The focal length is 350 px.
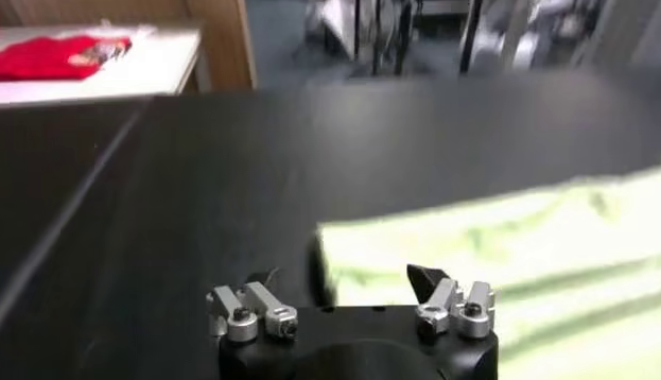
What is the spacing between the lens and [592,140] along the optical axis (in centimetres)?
45.7

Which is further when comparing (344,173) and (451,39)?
(451,39)

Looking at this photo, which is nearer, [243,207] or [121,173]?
[243,207]

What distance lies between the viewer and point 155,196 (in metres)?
0.374

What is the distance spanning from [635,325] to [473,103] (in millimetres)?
371

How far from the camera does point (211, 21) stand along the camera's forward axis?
3.430ft

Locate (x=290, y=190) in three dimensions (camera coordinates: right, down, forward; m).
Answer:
(-0.044, 0.001, 0.379)

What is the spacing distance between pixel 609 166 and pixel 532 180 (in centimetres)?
11.1

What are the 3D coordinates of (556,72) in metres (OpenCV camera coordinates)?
(0.420, -0.217, 0.640)

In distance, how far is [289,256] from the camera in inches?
12.02

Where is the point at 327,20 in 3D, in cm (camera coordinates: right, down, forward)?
(-2.6, -143.3, 295.4)

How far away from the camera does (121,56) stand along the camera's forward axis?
76.1 cm

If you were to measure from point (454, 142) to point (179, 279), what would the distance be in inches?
14.16

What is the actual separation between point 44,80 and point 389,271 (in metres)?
0.743

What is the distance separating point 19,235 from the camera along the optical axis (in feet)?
1.089

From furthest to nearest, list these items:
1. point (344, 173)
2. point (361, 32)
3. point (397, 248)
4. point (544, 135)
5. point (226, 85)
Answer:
point (361, 32) > point (226, 85) > point (544, 135) > point (344, 173) > point (397, 248)

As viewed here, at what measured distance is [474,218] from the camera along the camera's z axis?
1.084 ft

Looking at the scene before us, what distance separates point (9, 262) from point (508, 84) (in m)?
0.708

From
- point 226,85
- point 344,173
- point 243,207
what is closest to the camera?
point 243,207

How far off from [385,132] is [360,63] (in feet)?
9.176

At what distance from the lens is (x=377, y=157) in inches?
16.90

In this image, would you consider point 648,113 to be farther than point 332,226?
Yes

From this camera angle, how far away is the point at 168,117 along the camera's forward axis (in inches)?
20.57
